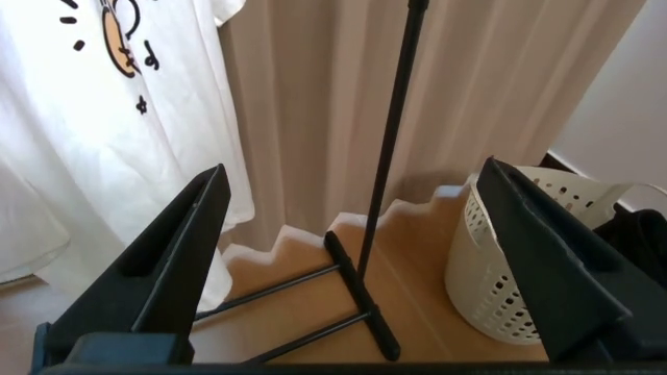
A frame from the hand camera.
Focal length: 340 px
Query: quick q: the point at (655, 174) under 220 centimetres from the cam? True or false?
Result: true
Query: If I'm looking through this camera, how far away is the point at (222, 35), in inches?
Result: about 22 inches
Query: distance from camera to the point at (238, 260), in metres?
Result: about 1.04 metres
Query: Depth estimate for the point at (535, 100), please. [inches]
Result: about 43 inches
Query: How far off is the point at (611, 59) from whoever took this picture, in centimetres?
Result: about 109 centimetres
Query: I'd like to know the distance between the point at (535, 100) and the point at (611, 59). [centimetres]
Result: about 27 centimetres
